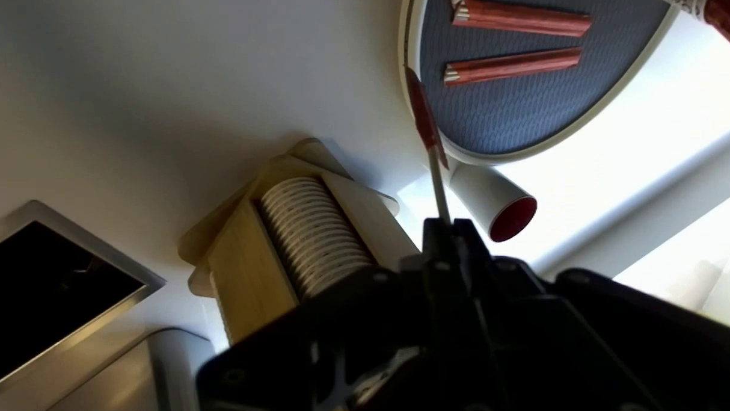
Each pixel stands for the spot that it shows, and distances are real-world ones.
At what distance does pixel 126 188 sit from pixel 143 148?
5.0cm

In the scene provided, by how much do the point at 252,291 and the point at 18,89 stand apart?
255mm

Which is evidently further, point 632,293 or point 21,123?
point 21,123

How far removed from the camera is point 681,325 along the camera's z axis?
102mm

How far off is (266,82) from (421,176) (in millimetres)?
282

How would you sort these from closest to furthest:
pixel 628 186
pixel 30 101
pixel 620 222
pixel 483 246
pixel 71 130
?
1. pixel 483 246
2. pixel 30 101
3. pixel 71 130
4. pixel 628 186
5. pixel 620 222

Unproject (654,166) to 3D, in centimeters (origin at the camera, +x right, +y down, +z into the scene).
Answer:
(64.7, -8.6, 98.4)

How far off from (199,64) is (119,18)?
71 millimetres

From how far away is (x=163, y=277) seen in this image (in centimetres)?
54.5

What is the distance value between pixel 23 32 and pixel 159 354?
0.410 m

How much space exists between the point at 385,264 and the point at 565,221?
2.227 ft

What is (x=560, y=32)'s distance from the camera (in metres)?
0.550

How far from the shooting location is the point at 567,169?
81.6 centimetres

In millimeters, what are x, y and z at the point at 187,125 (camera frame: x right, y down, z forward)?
(-174, -79, 433)

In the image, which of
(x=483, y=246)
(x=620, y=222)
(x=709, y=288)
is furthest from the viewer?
(x=709, y=288)

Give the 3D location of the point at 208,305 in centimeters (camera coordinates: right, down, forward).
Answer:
(-21.7, 13.9, 61.5)

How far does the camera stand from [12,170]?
38.5 cm

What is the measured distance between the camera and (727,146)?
109.7cm

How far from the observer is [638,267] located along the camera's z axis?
106.2 centimetres

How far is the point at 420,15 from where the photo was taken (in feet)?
1.456

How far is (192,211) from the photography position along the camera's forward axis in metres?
0.501

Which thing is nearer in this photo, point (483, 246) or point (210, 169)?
point (483, 246)

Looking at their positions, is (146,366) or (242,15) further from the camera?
(146,366)
